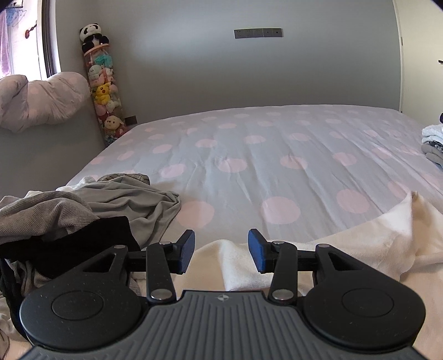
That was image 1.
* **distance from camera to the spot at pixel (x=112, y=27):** 1.38 m
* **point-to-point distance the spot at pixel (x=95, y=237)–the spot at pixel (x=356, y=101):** 2.35 m
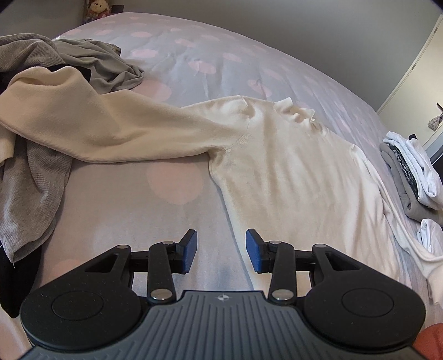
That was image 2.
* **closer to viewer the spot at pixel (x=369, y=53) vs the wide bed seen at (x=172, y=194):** the wide bed seen at (x=172, y=194)
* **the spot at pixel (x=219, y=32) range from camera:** 0.77 m
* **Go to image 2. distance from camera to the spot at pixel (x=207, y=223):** 0.22 m
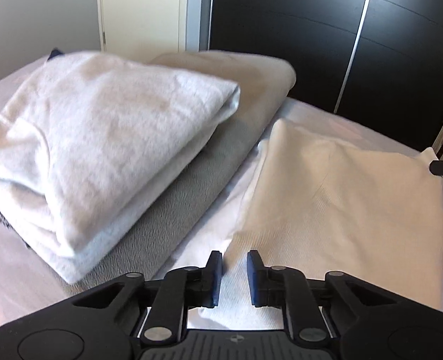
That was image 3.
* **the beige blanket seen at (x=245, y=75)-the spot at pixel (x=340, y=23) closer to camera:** the beige blanket seen at (x=245, y=75)
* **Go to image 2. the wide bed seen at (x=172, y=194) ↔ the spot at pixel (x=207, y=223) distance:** 0.05 m
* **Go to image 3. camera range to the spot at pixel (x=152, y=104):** 0.23 m
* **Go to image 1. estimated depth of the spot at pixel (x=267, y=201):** 0.37 m
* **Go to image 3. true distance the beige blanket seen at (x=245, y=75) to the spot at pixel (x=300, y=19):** 1.05 m
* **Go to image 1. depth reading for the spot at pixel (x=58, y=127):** 1.22 m
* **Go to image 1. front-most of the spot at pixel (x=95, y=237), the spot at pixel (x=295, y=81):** the spot at pixel (x=95, y=237)
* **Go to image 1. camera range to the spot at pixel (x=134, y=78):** 1.70 m
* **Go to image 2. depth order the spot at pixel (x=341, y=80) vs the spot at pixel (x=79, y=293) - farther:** the spot at pixel (x=341, y=80)
